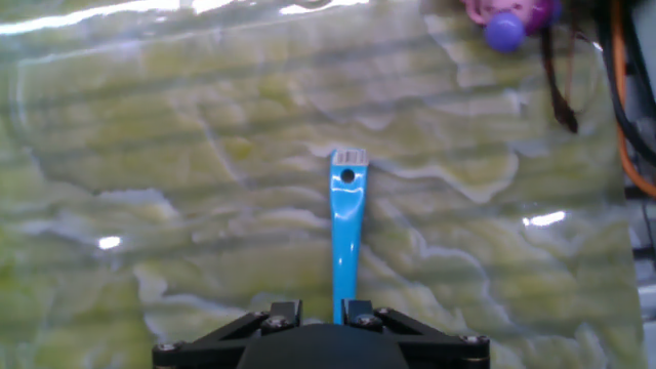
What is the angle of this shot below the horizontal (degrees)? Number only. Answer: 85
